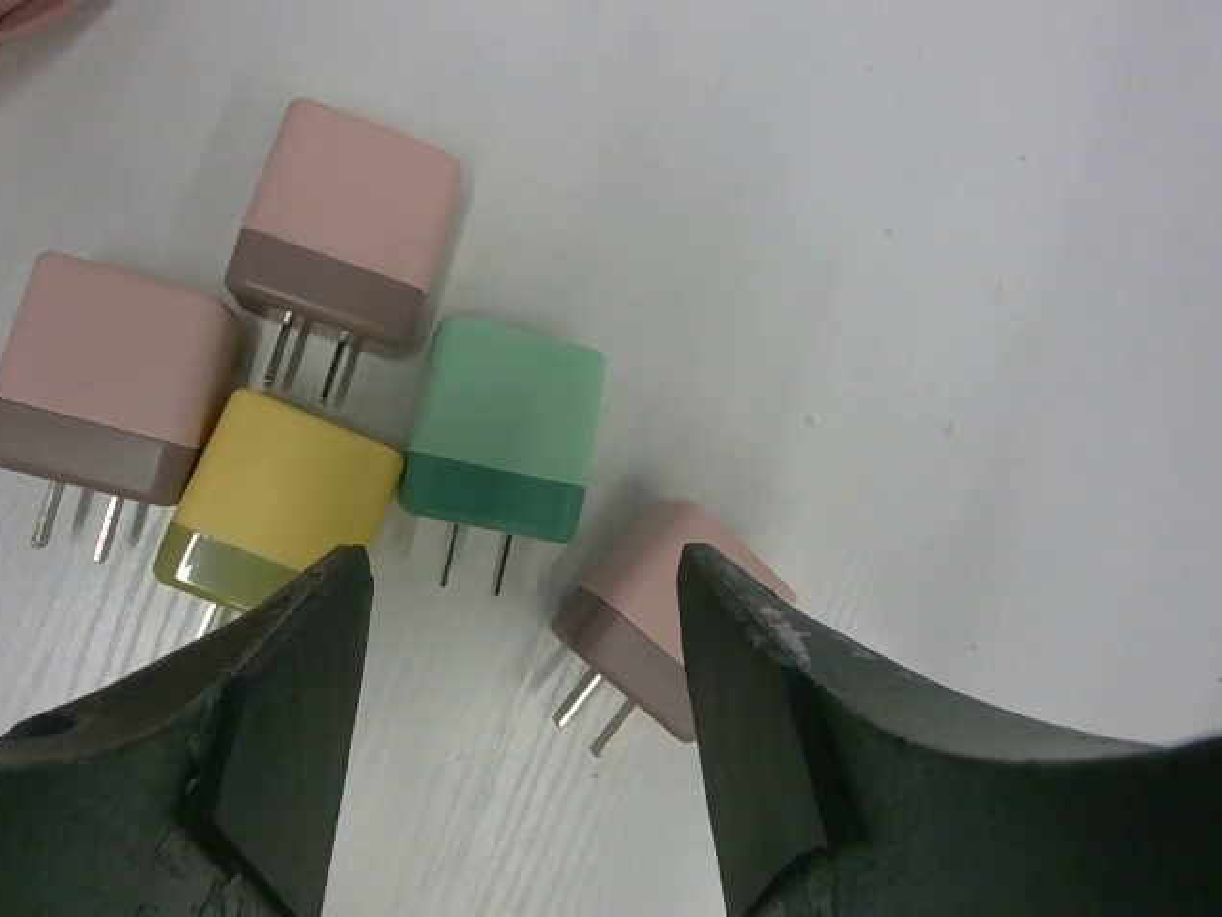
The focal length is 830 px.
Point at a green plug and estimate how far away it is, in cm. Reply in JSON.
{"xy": [505, 430], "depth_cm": 18.4}
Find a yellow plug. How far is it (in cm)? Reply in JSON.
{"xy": [287, 505], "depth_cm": 17.4}
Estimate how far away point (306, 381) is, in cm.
19.8
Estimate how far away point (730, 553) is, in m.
0.198
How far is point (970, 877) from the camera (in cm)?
5.7
